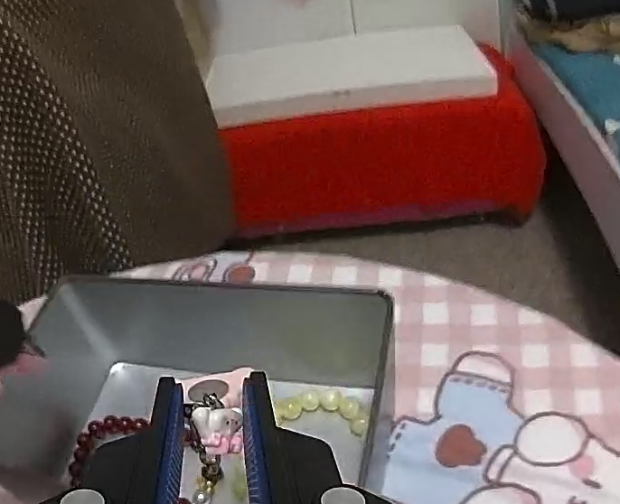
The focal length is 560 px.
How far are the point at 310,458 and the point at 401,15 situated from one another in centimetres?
139.4

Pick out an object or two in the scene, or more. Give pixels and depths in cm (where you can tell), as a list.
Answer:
- chain (214, 427)
- open grey metal tin (146, 332): 24.7 cm
- red bench (381, 152): 116.8 cm
- pale yellow bead bracelet (327, 406)
- dark red bead bracelet (110, 432)
- pink checked cloth (535, 350): 24.8 cm

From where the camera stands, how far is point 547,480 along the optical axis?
0.203 metres

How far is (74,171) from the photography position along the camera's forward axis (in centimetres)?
66.7

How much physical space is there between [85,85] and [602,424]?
0.708 meters

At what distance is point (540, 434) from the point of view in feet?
0.717

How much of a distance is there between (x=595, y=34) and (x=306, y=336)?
3.669 feet

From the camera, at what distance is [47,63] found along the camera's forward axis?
24.11 inches

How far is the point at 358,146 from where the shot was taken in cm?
115.8

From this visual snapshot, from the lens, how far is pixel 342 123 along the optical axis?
1125 millimetres

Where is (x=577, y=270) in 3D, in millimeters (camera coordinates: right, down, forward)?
(626, 39, 1199)

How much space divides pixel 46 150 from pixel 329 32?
0.910 m

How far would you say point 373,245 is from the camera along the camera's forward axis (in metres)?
1.342

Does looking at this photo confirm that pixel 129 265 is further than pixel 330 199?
No

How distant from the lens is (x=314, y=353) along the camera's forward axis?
232 millimetres

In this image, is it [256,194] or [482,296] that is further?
[256,194]

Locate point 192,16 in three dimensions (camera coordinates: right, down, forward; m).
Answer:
(-0.266, -0.570, 1.246)
